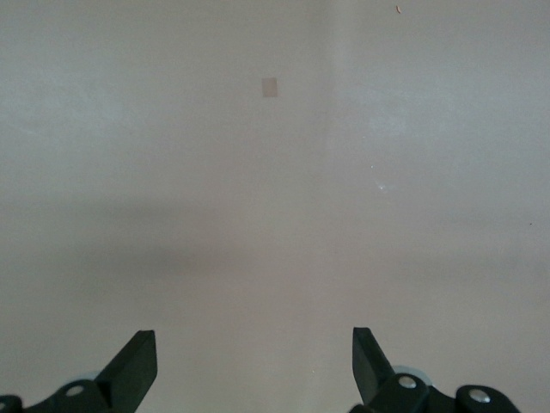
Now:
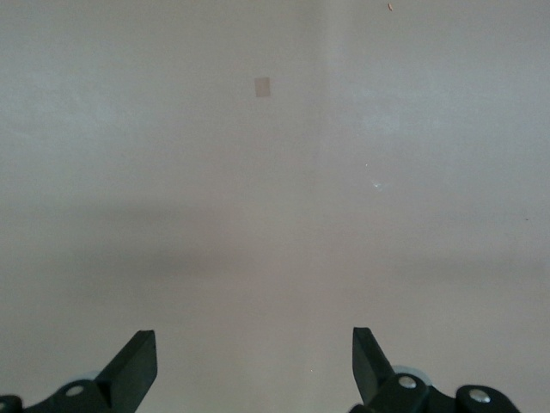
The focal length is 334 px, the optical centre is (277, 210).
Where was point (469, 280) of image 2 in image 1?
[472, 284]
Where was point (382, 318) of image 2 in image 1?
[385, 320]
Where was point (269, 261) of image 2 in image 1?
[273, 262]
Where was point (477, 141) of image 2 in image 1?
[482, 145]
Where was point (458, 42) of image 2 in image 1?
[465, 46]
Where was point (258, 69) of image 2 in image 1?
[265, 69]
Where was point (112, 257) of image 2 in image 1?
[115, 255]
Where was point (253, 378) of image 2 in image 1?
[254, 378]
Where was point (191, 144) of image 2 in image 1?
[197, 144]
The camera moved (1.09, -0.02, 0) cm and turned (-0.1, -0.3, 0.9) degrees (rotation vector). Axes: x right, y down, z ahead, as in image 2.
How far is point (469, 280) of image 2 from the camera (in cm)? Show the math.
Same point in image 1: (472, 284)
Lens distortion: small
Without the rotation = (472, 284) rotated by (0.1, 0.3, -0.9) degrees = (475, 281)
Disparity in x = 475 - 469 = 6 px, too small to triangulate
Depth by eye ≈ 59.5 cm
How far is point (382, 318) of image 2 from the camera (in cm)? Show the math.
Same point in image 1: (385, 320)
Lens distortion: small
Without the rotation = (385, 320) rotated by (0.1, 0.3, -0.9) degrees = (389, 318)
Disparity in x = 389 - 382 = 7 px, too small to triangulate
Depth by eye ≈ 60.5 cm
